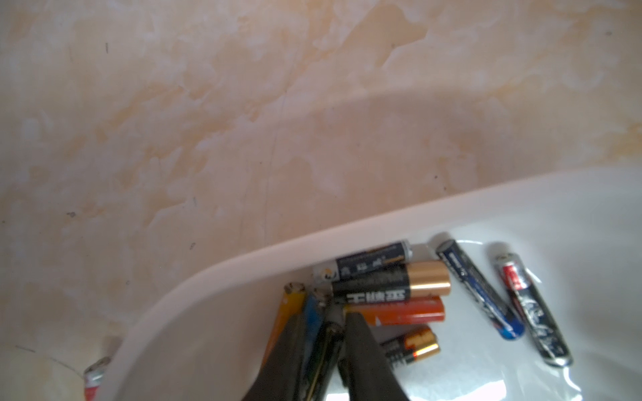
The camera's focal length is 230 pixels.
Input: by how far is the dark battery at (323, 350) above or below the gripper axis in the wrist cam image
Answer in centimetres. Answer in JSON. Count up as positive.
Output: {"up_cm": -0.8}
